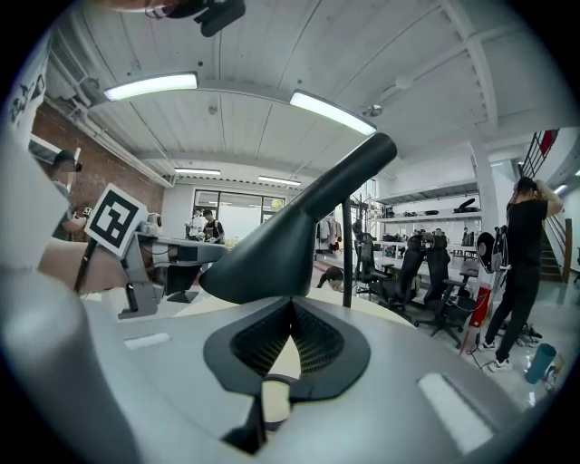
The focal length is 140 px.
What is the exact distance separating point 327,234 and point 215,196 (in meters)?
3.709

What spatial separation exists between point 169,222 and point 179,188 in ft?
3.405

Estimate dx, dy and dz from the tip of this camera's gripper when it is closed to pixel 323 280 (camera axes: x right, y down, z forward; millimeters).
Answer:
(349, 490, 1344)

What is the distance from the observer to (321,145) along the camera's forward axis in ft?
6.957

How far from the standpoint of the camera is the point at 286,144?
7.077 feet

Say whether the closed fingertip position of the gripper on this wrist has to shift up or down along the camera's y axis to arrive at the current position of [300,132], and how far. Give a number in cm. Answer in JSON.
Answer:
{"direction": "up", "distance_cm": 156.6}

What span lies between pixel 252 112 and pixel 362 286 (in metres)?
3.104

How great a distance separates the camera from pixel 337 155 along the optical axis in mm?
2366

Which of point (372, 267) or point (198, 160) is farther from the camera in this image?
point (198, 160)

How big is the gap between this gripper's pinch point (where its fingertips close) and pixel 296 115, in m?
2.091

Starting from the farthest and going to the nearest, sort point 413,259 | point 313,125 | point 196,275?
point 313,125 > point 413,259 > point 196,275

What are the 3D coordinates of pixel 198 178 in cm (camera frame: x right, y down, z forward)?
(-274.0, -154.2, 334.3)

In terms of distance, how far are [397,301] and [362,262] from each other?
2.276 ft

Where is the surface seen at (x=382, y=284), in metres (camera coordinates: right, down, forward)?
(1.009, 0.592, 1.327)

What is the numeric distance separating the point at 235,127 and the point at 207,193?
8.062 ft

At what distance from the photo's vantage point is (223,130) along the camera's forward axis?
1.718 metres

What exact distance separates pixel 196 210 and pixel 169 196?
0.985 meters

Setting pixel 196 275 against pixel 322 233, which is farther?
pixel 322 233

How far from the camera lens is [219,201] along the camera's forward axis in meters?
3.583

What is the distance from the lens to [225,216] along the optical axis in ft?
11.995

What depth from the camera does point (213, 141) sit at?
1.954 metres

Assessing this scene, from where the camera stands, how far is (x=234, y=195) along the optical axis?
12.065ft

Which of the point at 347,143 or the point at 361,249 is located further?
the point at 347,143

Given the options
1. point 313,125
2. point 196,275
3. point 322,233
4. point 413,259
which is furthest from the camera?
point 322,233

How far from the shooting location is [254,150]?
2.338 meters

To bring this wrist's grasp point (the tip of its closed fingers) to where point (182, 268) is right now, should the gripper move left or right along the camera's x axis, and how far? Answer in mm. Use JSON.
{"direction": "left", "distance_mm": 138}

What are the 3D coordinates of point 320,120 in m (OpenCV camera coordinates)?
(0.370, -1.505, 1.550)
